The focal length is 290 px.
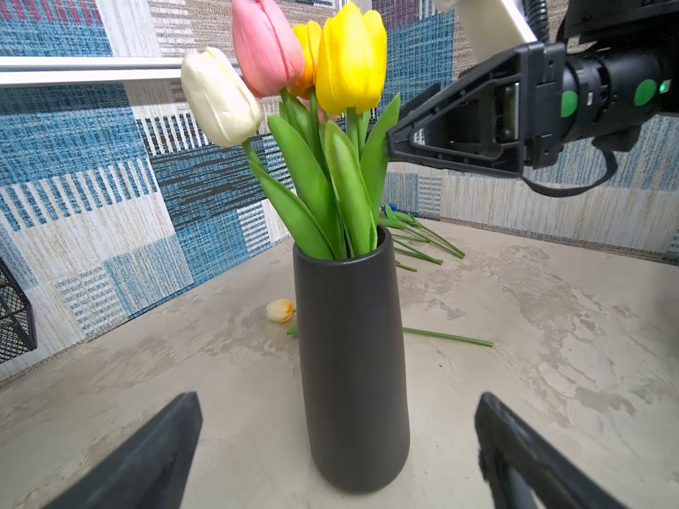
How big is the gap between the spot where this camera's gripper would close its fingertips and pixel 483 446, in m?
0.05

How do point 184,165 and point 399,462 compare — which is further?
point 184,165

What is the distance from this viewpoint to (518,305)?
1.473ft

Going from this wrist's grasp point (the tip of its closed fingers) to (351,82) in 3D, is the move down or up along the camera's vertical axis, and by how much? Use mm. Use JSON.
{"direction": "up", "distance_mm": 125}

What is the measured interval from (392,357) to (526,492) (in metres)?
0.13

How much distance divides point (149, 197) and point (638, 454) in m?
0.74

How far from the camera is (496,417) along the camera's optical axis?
8.8 centimetres

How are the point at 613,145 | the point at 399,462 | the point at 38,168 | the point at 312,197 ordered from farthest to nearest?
1. the point at 38,168
2. the point at 399,462
3. the point at 613,145
4. the point at 312,197

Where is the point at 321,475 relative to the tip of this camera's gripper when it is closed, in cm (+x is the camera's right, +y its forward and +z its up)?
(-1.5, 18.0, -14.7)

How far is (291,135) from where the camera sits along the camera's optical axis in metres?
0.16

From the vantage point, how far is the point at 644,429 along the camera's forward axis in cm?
28.3

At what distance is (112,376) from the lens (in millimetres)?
407

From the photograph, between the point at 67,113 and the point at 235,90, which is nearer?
the point at 235,90

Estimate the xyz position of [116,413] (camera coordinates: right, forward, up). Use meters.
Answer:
(-0.278, 0.355, -0.185)

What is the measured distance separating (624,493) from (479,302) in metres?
0.25

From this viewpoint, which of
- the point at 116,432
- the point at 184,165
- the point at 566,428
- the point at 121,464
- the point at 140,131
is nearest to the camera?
the point at 121,464

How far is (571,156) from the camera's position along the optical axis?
1.872ft

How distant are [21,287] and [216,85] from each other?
0.54 m

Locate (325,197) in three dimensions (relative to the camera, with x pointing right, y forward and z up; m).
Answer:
(-0.009, 0.176, 0.033)

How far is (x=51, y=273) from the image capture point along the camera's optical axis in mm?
458

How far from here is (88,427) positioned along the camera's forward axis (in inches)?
13.49

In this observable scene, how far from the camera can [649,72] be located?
0.19 m

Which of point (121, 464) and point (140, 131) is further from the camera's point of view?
point (140, 131)

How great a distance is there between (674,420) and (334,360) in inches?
13.66

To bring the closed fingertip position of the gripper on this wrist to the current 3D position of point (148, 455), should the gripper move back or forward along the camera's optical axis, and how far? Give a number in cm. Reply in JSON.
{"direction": "back", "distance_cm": 2.7}

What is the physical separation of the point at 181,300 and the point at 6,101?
367mm

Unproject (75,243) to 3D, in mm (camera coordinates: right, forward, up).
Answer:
(-445, 471, 18)
